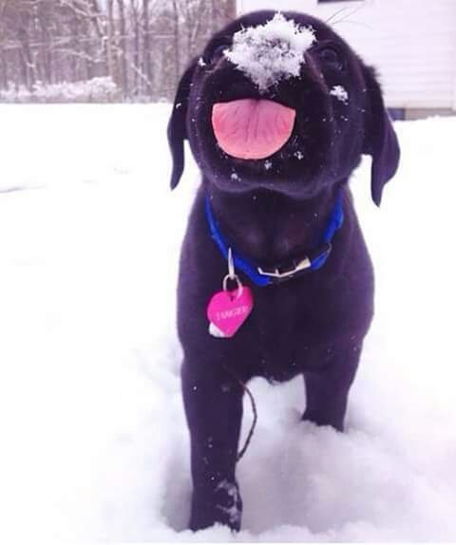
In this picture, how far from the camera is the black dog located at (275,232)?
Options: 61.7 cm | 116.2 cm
61.7 cm
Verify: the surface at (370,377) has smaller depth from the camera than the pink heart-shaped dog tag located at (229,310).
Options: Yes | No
No
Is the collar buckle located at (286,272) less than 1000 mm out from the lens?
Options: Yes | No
Yes
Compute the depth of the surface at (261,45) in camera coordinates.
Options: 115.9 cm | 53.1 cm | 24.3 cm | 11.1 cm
53.1 cm
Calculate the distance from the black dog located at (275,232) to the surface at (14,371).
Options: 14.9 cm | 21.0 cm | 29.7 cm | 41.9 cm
29.7 cm
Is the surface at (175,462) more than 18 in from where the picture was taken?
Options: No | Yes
Yes
